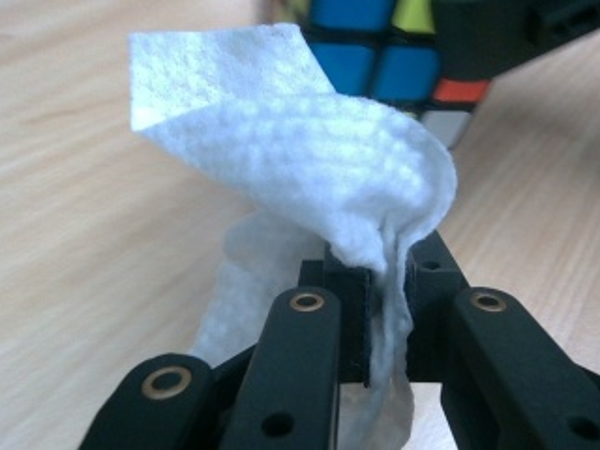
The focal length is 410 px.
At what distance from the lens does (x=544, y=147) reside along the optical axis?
193 millimetres

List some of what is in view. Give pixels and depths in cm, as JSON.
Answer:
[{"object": "puzzle cube", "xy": [379, 57], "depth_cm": 9.5}]

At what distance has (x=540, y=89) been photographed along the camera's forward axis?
0.720 ft

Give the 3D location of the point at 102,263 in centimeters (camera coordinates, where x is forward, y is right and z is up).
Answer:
(14.2, -6.6, -1.3)

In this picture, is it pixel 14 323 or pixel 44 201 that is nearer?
pixel 14 323

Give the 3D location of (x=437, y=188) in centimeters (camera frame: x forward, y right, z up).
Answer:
(8.0, 2.8, 0.7)

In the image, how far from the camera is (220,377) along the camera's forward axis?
0.064 meters

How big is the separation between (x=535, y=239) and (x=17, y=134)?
0.701ft

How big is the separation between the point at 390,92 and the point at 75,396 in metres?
0.121

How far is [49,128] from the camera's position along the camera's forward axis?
173 millimetres

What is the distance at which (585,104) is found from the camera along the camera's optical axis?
0.215 metres

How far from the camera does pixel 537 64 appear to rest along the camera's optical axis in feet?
0.763

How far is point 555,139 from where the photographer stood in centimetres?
19.6

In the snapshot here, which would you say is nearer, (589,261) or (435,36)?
(435,36)

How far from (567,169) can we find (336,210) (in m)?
0.164

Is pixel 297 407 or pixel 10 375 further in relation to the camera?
pixel 10 375

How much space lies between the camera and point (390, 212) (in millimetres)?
82
